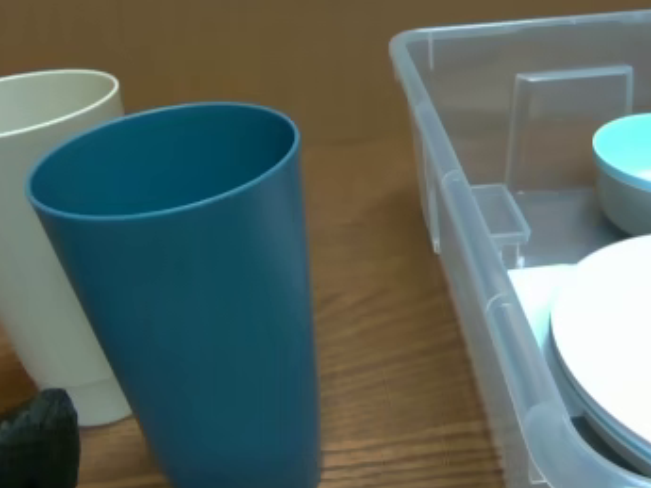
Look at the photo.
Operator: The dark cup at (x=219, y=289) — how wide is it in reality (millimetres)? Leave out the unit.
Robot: 73
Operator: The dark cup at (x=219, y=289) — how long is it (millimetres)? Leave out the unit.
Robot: 173
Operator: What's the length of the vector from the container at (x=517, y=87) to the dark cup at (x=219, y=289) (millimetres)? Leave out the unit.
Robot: 330
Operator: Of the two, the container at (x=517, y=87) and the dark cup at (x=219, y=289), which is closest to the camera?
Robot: dark cup
